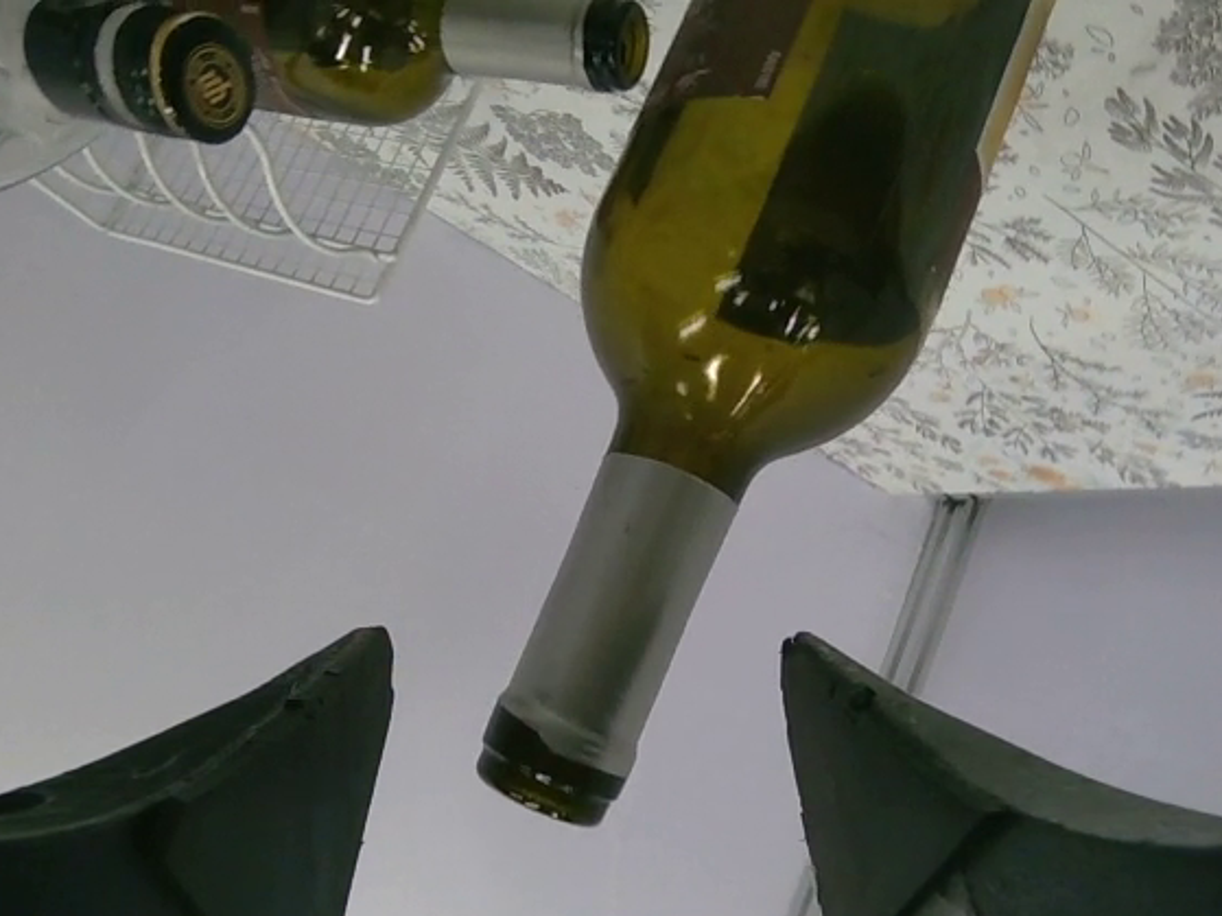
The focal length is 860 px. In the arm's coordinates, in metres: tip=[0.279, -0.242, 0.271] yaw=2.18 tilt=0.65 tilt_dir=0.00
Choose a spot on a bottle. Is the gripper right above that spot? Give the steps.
Bottle: at (783, 217)
Where the gripper would land: (698, 389)
Error right in the image ≈ 0.001 m
Error up in the image ≈ 0.012 m
Image right, in the arm's axes = (cos(yaw), sin(yaw)) = (cos(2.18), sin(2.18)) = (-0.572, 0.820)
Image up, in the arm's axes = (-sin(yaw), cos(yaw)) = (-0.820, -0.572)
Move = error right × image right + error up × image up = 0.001 × (-0.572, 0.820) + 0.012 × (-0.820, -0.572) = (-0.010, -0.006) m
Goal = tip + move = (0.279, -0.242) + (-0.010, -0.006) = (0.269, -0.248) m
Length of the move = √((-0.010)² + (-0.006)²) = 0.012 m
Lined up (within 0.02 m)? 0.012 < 0.02, so yes
